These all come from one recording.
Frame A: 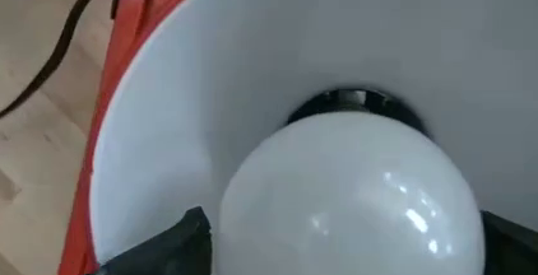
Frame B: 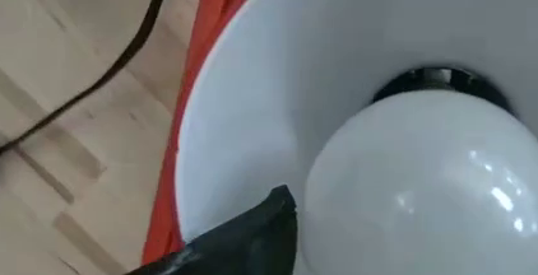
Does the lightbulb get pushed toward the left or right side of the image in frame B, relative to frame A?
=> right
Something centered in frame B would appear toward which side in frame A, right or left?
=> left
